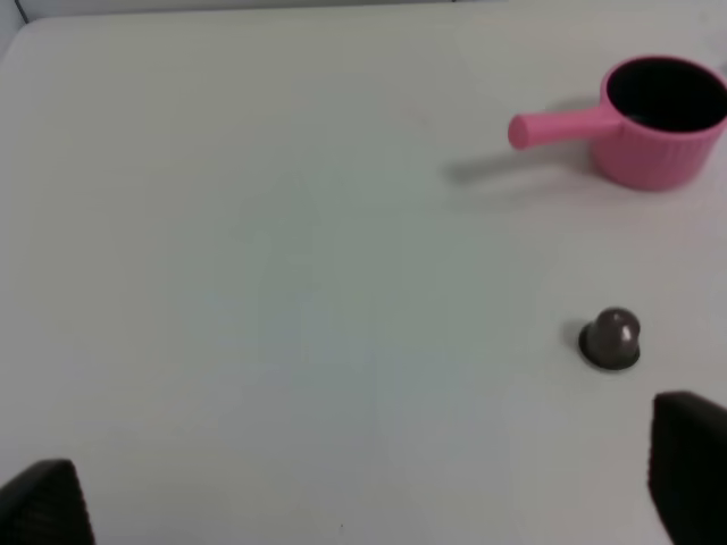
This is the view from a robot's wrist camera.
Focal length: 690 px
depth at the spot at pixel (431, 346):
17.0 in
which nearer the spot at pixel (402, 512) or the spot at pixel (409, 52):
the spot at pixel (402, 512)
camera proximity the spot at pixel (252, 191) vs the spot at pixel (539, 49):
the spot at pixel (252, 191)
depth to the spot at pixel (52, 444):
15.7 in
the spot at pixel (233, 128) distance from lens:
22.5 in
